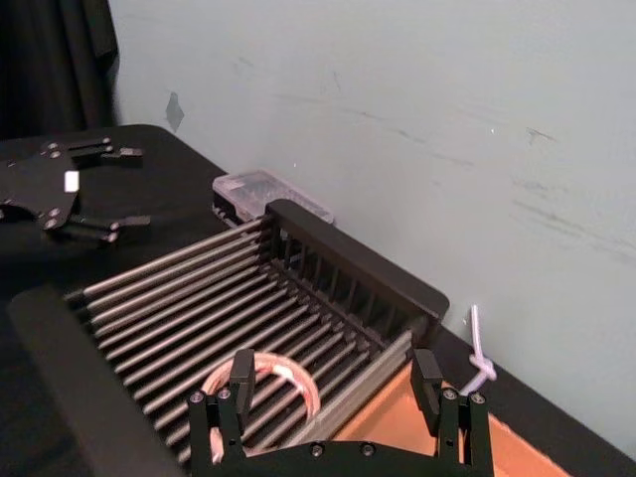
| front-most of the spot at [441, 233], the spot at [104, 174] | The spot at [441, 233] |
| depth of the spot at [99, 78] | 0.86m |
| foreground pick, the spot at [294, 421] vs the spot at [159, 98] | The spot at [294, 421] |
